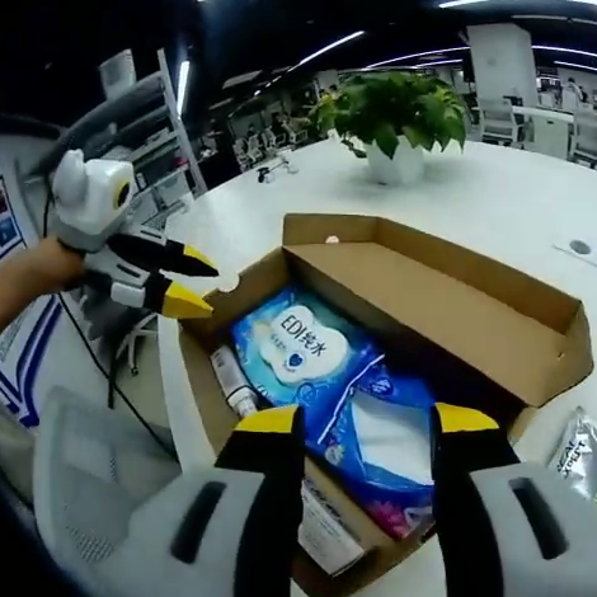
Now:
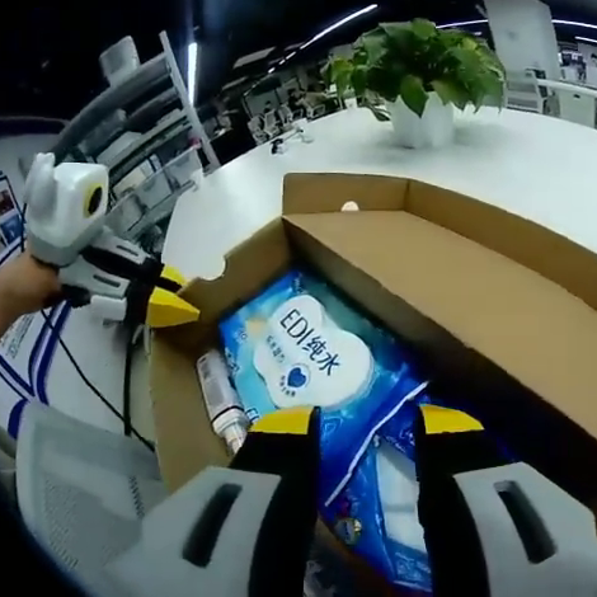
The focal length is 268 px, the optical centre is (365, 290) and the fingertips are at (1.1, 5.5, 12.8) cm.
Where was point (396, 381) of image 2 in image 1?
[363, 355]
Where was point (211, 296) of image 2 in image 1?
[225, 305]
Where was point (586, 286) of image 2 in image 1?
[510, 295]
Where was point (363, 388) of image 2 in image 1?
[342, 363]
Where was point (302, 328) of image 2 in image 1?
[298, 327]
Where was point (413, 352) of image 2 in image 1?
[375, 337]
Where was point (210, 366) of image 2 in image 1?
[223, 358]
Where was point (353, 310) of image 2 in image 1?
[335, 313]
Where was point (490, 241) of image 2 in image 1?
[438, 265]
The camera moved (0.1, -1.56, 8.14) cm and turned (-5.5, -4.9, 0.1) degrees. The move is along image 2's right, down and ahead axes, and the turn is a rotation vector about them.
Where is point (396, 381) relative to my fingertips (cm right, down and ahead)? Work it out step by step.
Match in image 1: (363, 355)
Lens distortion: small
Without the rotation = (363, 355) rotated by (5.5, 4.9, -0.1) degrees = (386, 328)
Disparity in y = 328 - 381 = -53 px
Pixels from centre = 328 - 290 = 38 px
Depth = (focal length · move down - pixels from centre · move ahead) / disparity = (268 · (-1.56) - 38 · 8.14) / (-53) = (-418.08 - 309.32) / (-53) = -727.4 / (-53) = 13.7 cm
Right of the camera ≈ 1.7 cm
Down from the camera ≈ 4.9 cm
Offset = (right, down, depth) - fingertips = (1.7, 4.9, 13.7) - (1.1, 5.5, 12.8) = (0.6, -0.6, 0.9) cm
If I closed now, would that point be between the fingertips? maybe
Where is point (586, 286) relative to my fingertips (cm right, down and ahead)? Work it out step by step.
Match in image 1: (510, 295)
Lens distortion: too large to triangulate
Depth by eye ≈ 16.1 cm
Right of the camera ≈ 17.7 cm
Down from the camera ≈ -0.3 cm
Offset = (right, down, depth) - fingertips = (17.7, -0.3, 16.1) - (1.1, 5.5, 12.8) = (16.6, -5.8, 3.3) cm
If I closed now, would that point be between the fingertips? no
